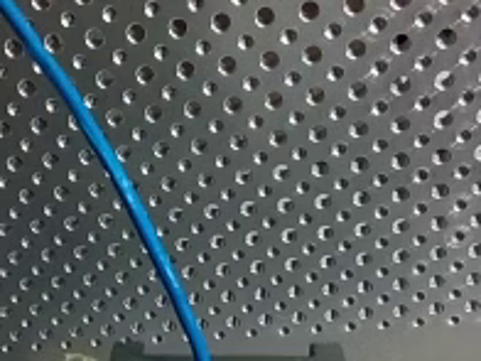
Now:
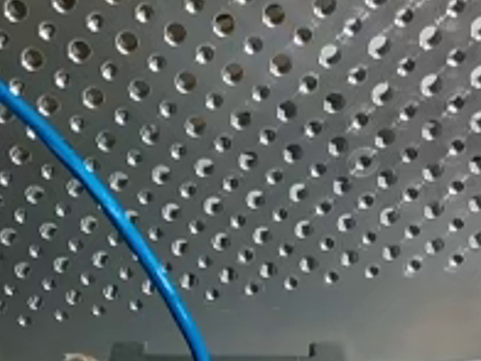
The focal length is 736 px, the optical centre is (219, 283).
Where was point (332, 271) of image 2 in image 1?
[403, 301]
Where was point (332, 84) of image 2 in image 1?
[417, 165]
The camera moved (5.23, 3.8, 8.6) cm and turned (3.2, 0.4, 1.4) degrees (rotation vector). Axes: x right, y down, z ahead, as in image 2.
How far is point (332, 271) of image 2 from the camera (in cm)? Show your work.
Same point in image 1: (403, 301)
Lens distortion: small
Without the rotation = (403, 301) rotated by (-3.2, -0.4, -1.4) degrees = (399, 338)
Shift in x = 399 - 332 = 67 px
Pixels from centre = 399 - 219 = 180 px
Depth = (focal length * move right - pixels from centre * move ahead) / shift = (736 * 5.23 - 180 * 8.6) / 67 = (3849.28 - 1548) / 67 = 2301.28 / 67 = 34.3 cm
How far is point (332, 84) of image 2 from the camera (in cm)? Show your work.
Same point in image 1: (417, 165)
Lens distortion: small
Without the rotation = (417, 165) rotated by (-3.2, -0.4, -1.4) degrees = (408, 202)
Shift in y = 202 - 84 = 118 px
Pixels from centre = 202 - 283 = -81 px
Depth = (focal length * move down - pixels from centre * move ahead) / shift = (736 * 3.8 - (-81) * 8.6) / 118 = (2796.8 - (-696.6)) / 118 = 3493.4 / 118 = 29.6 cm
